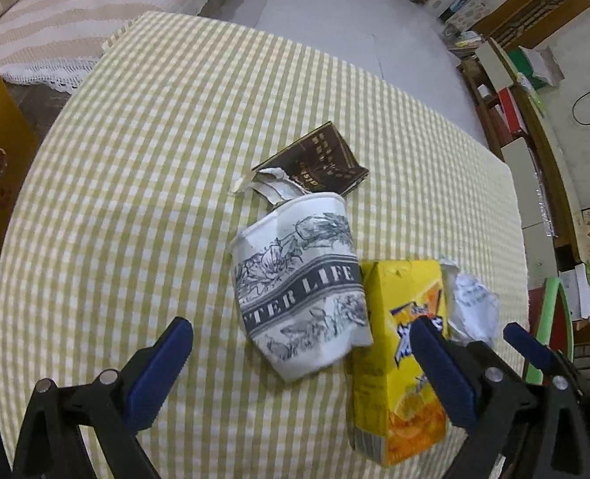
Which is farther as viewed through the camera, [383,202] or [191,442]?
[383,202]

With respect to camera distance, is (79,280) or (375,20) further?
(375,20)

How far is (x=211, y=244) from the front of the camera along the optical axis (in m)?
0.150

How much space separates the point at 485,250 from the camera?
0.242m

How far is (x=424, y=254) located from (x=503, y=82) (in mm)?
1714

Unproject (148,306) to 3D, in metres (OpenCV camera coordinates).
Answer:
(-0.080, 0.036, 0.129)

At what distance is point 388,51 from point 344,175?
1406mm

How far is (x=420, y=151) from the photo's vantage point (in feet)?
0.782

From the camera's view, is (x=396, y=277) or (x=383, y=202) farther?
(x=383, y=202)

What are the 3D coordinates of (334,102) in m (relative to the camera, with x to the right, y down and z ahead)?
(0.033, -0.119, 0.213)

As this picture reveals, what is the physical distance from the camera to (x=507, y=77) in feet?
3.327

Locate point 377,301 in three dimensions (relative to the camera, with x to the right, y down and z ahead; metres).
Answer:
(0.044, 0.033, 0.138)

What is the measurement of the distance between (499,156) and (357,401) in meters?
1.588

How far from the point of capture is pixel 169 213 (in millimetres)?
146

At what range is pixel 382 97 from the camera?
24.3cm

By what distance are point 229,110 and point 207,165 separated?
0.165 ft

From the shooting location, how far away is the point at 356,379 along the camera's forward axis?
15.0 centimetres

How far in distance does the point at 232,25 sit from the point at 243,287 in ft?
0.828

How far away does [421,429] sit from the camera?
0.125 metres

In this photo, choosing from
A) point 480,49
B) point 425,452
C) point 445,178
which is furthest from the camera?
point 480,49

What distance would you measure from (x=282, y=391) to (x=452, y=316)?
0.115 meters

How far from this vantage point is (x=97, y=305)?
118 millimetres

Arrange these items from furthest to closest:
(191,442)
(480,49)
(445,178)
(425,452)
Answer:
(480,49) → (445,178) → (425,452) → (191,442)
